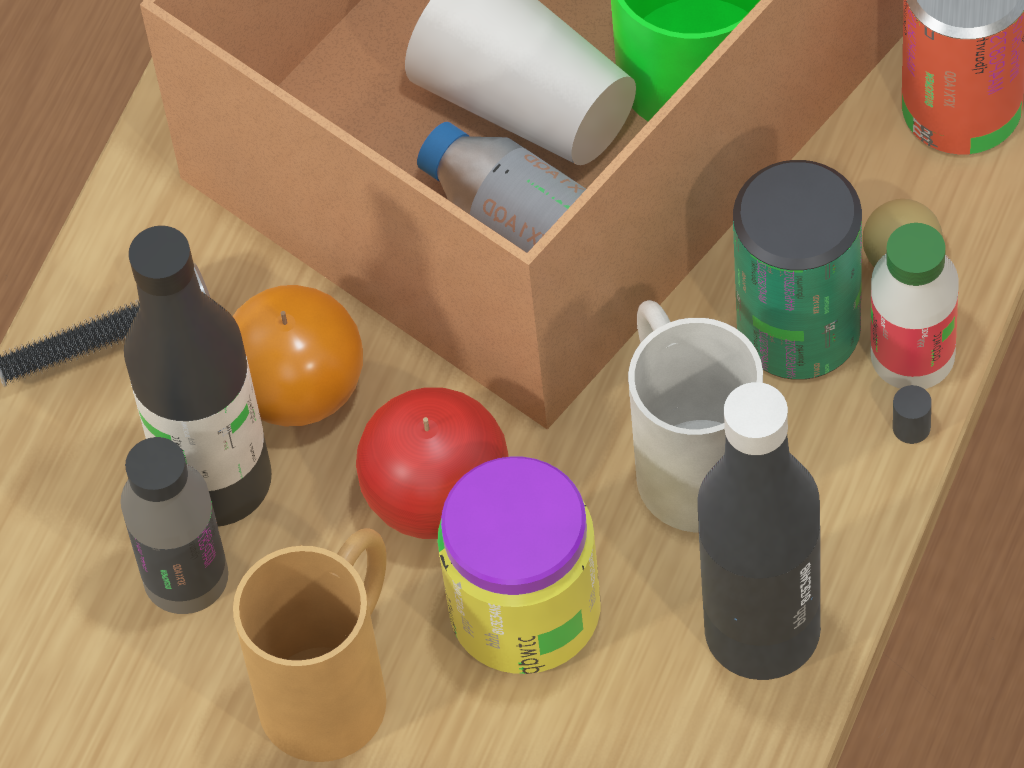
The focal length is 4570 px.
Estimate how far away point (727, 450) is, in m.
2.18
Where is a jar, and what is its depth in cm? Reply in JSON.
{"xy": [519, 565], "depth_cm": 226.5}
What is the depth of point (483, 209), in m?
2.44
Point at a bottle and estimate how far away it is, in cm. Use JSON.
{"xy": [914, 309], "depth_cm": 234.7}
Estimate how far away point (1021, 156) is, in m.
2.48
